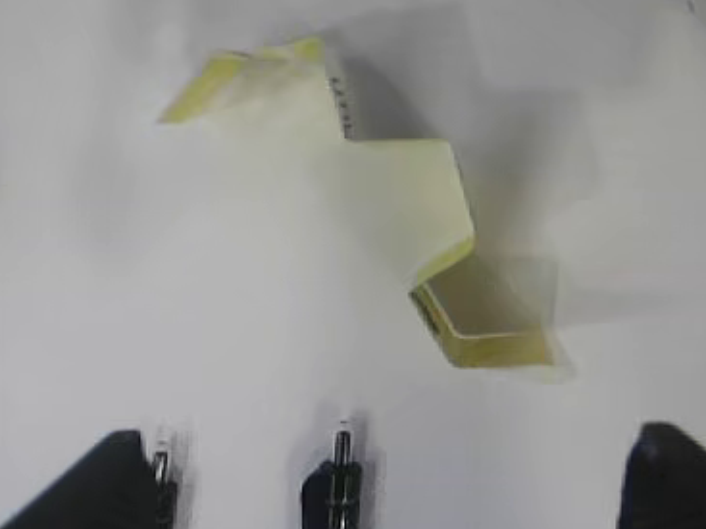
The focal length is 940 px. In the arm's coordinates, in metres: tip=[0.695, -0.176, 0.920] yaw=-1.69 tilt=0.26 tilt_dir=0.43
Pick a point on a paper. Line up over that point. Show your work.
Paper: pixel (416, 201)
Where the gripper would land: (439, 255)
Gap right in the picture ≈ -0.006 m
Gap up in the picture ≈ 0.014 m
Picture right, in the arm's axes = (cos(yaw), sin(yaw)) = (cos(-1.69), sin(-1.69)) = (-0.119, -0.993)
Picture up, in the arm's axes = (-sin(yaw), cos(yaw)) = (0.993, -0.119)
Move = gap right * picture right + gap up * picture up = -0.006 * (-0.119, -0.993) + 0.014 * (0.993, -0.119) = (0.015, 0.004) m
Target = tip + move = (0.695, -0.176) + (0.015, 0.004) = (0.710, -0.172) m
Length of the move = sqrt(0.015^2 + 0.004^2) = 0.016 m
Already lined up (within 0.02 m)? 0.016 < 0.02, so yes
